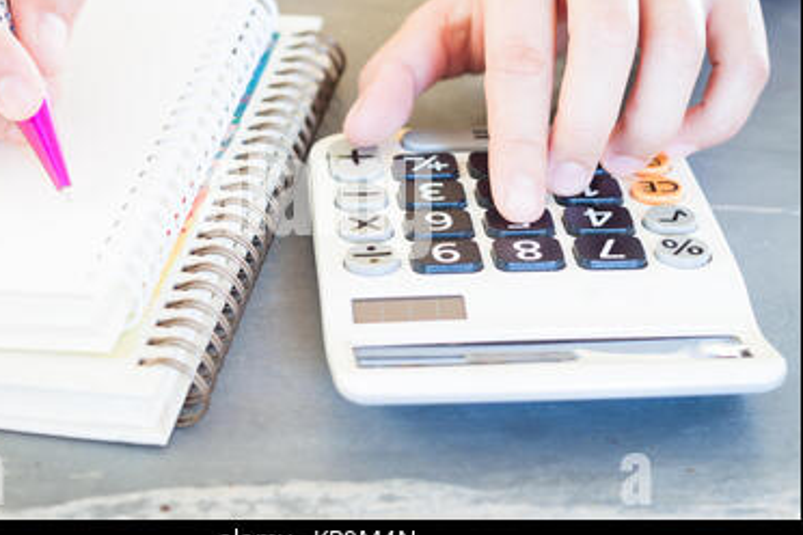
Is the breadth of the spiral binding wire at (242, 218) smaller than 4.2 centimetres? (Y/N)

Y

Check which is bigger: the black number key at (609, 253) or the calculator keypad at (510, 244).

The calculator keypad, I'd say.

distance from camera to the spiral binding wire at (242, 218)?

Around 36.1 centimetres.

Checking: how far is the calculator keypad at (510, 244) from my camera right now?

Maybe 35.6 centimetres.

